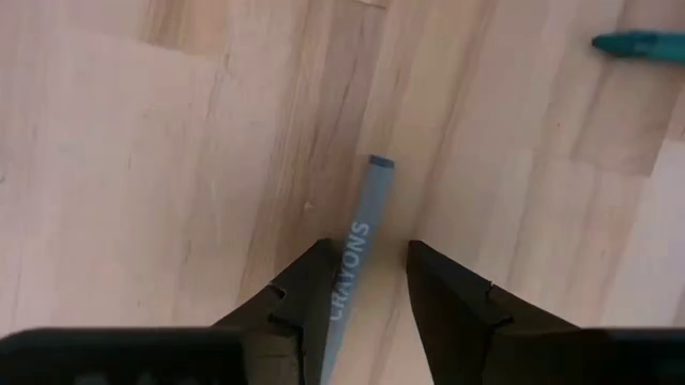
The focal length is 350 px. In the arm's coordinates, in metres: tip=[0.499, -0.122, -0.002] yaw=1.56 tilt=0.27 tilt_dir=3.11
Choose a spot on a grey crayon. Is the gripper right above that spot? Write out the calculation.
Grey crayon: pixel (353, 246)
Going straight down, the gripper lands at: (373, 254)
Gap right in the picture ≈ -0.007 m
Gap up in the picture ≈ 0.005 m
Picture right, in the arm's axes = (cos(yaw), sin(yaw)) = (cos(1.56), sin(1.56)) = (0.011, 1.000)
Picture up, in the arm's axes = (-sin(yaw), cos(yaw)) = (-1.000, 0.011)
Move = gap right × picture right + gap up × picture up = -0.007 × (0.011, 1.000) + 0.005 × (-1.000, 0.011) = (-0.005, -0.007) m
Target = tip + move = (0.499, -0.122) + (-0.005, -0.007) = (0.494, -0.129) m
Length of the move = √((-0.005)² + (-0.007)²) = 0.009 m
Lined up (within 0.02 m)? 0.009 < 0.02, so yes
